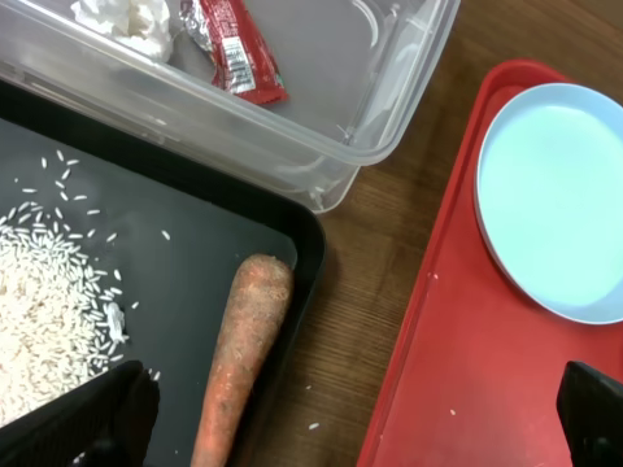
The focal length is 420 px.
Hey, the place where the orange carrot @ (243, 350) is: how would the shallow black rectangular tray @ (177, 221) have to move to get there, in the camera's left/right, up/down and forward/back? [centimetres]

Right by 4.9 centimeters, then down by 7.1 centimeters, then back by 3.2 centimeters.

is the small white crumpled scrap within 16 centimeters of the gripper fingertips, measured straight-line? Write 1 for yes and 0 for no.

0

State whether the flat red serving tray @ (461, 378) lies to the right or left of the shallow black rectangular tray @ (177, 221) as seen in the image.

Right.

